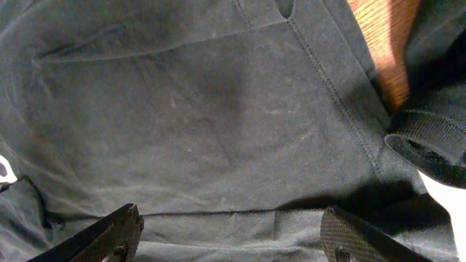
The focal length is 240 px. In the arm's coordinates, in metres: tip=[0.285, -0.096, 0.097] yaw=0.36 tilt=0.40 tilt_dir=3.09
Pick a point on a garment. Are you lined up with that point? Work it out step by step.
Garment: pixel (193, 109)
Where the gripper would land: (278, 143)
Error right in the picture ≈ -0.078 m
Error up in the picture ≈ 0.020 m
Picture right, in the arm's axes = (cos(yaw), sin(yaw)) = (cos(0.36), sin(0.36)) = (0.936, 0.352)
Picture up, in the arm's axes = (-sin(yaw), cos(yaw)) = (-0.352, 0.936)
Move = error right · picture right + error up · picture up = -0.078 · (0.936, 0.352) + 0.020 · (-0.352, 0.936) = (-0.080, -0.009) m
New position = tip + move = (0.285, -0.096) + (-0.080, -0.009) = (0.205, -0.105) m
Length of the move = √((-0.080)² + (-0.009)²) = 0.081 m
Lined up (within 0.02 m)? 0.081 ≥ 0.02, so no
